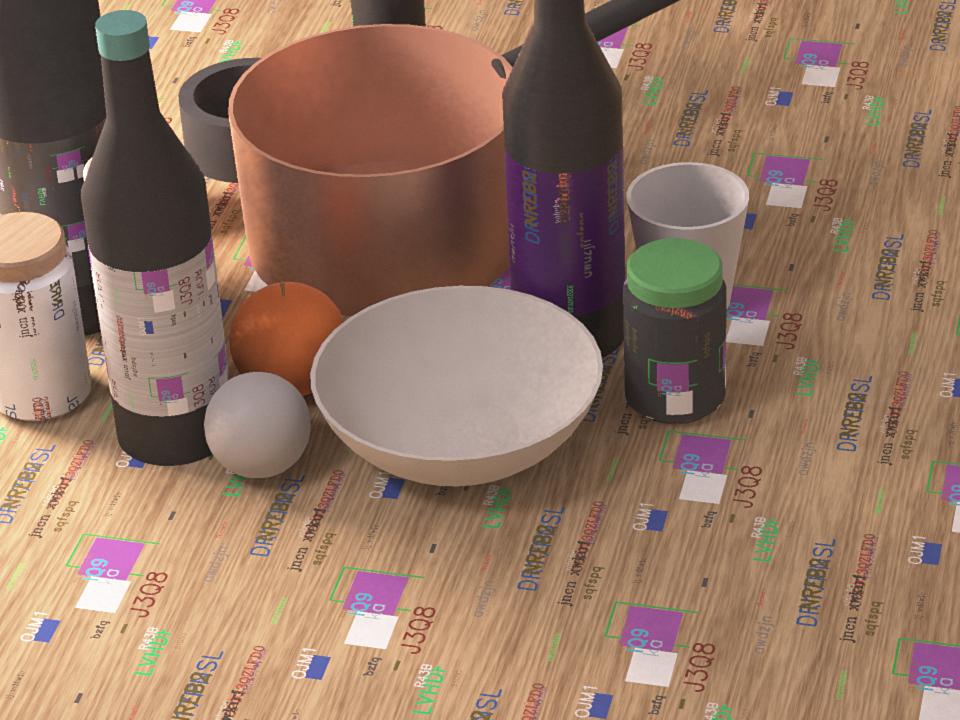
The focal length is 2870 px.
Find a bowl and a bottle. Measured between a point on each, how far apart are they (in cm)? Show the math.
Bowl: pixel (457, 383), depth ≈ 187.0 cm
Bottle: pixel (151, 261), depth ≈ 173.1 cm
Offset across the image ≈ 19.8 cm
Depth offset = 187.0 - 173.1 = 13.9 cm
Straight-line distance = √(offset across the image² + depth offset²) = √(19.8² + 13.9²) = 24.2 cm
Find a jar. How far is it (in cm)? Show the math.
Pixel: (674, 331)
Edges: (675, 238), (675, 423)
Apparent size = 423 - 238 = 185 px
Actual size ≈ 11.8 cm
Distance = focal length · actual size / apparent size = 2870 · 11.8 / 185 = 183.1 cm
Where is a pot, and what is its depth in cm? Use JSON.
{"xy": [378, 128], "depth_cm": 208.0}
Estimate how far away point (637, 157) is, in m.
2.093
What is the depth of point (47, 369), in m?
1.839
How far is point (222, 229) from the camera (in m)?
2.041
